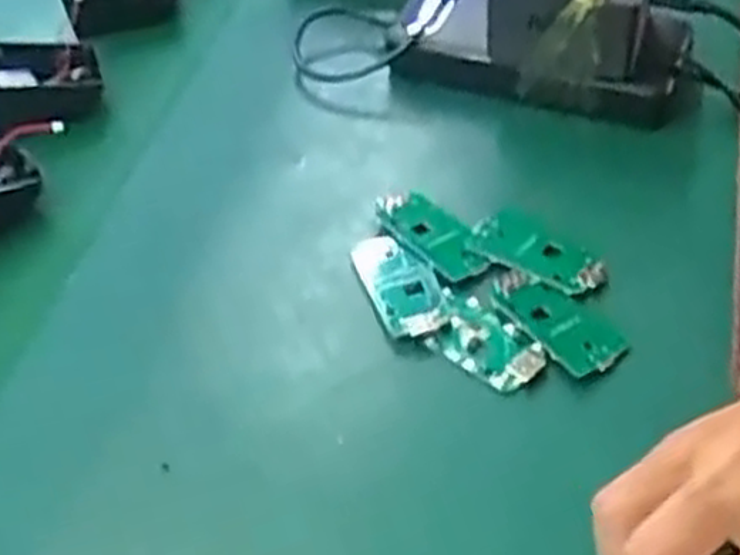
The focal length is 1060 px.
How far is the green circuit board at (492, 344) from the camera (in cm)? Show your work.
Opposite edges: (449, 305), (546, 365)
Actual size ≈ 4.8 cm
Size in pixels = √((546 − 449)² + (365 − 305)²) = 114 px
Distance from the camera = focal length × actual size / size in pixels = 1060 × 4.8 / 114 = 44.6 cm
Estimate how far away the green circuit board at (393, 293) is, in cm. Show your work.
Opposite edges: (375, 236), (424, 335)
Actual size ≈ 4.9 cm
Size in pixels = √((424 − 375)² + (335 − 236)²) = 110 px
Distance from the camera = focal length × actual size / size in pixels = 1060 × 4.9 / 110 = 47.2 cm
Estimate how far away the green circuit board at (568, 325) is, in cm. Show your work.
Opposite edges: (505, 272), (611, 367)
Actual size ≈ 6.1 cm
Size in pixels = √((611 − 505)² + (367 − 272)²) = 142 px
Distance from the camera = focal length × actual size / size in pixels = 1060 × 6.1 / 142 = 45.5 cm
